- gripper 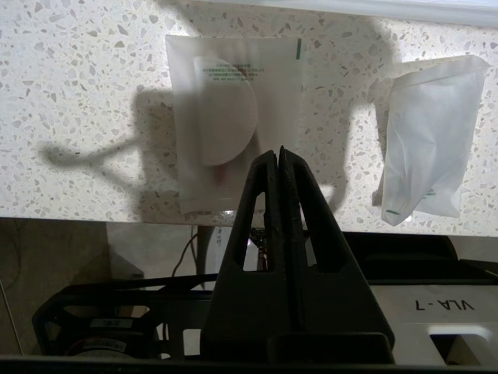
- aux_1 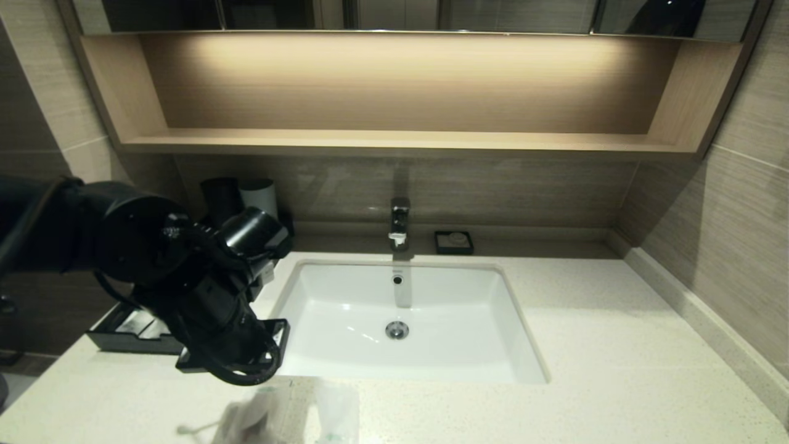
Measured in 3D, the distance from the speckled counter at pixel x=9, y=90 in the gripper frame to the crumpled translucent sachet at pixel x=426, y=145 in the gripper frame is 21.4 cm.
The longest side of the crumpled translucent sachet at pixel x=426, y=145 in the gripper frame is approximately 8.2 cm.
